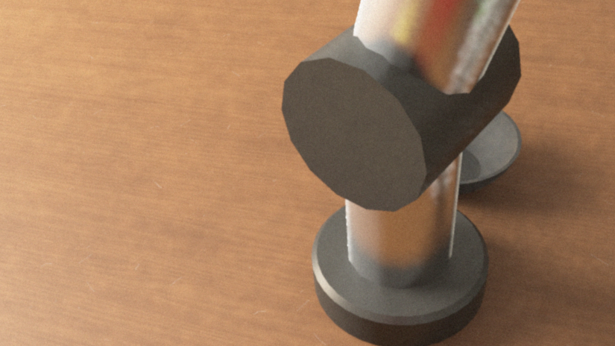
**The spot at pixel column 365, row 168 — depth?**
Roughly 35.4 centimeters.

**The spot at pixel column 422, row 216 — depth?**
Roughly 39.5 centimeters.

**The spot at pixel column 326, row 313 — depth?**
Roughly 46.5 centimeters.

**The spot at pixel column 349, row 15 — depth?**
Roughly 80.7 centimeters.

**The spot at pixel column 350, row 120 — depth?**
Roughly 33.9 centimeters.

